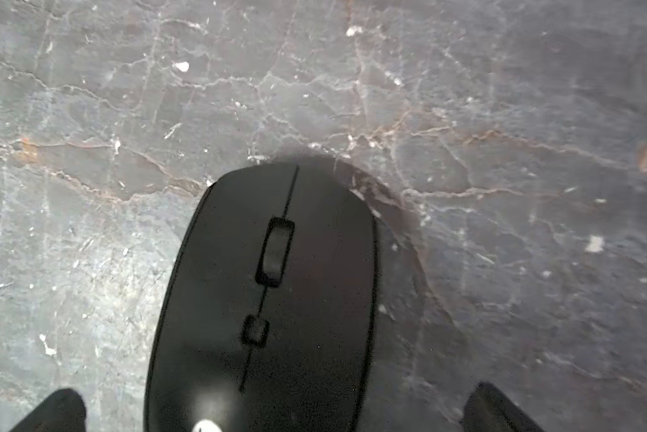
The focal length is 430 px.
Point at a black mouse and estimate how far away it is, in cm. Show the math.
Position in the image: (267, 317)
Endpoints: (156, 331), (366, 373)
Size in pixels = √((366 − 156)² + (373 − 331)²) = 214 px
True size ≈ 5.8 cm
Distance from the camera = focal length × true size / size in pixels = 430 × 5.8 / 214 = 11.7 cm
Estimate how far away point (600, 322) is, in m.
0.115
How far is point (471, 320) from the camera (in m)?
0.122
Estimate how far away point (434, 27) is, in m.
0.129
